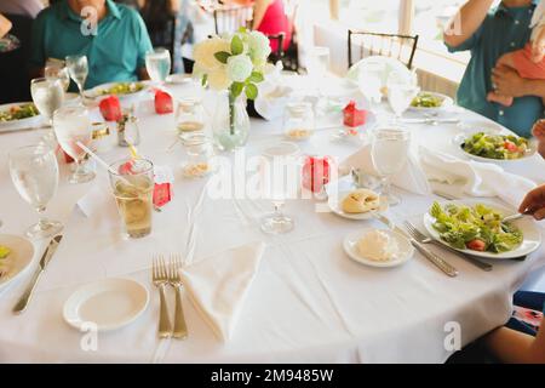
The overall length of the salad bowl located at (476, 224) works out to 0.23m.
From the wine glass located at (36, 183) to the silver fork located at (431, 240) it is 0.78m.
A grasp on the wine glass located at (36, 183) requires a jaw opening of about 0.08m.
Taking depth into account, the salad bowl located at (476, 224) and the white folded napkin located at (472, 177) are 0.18m apart.
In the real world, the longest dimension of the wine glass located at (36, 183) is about 0.18m.
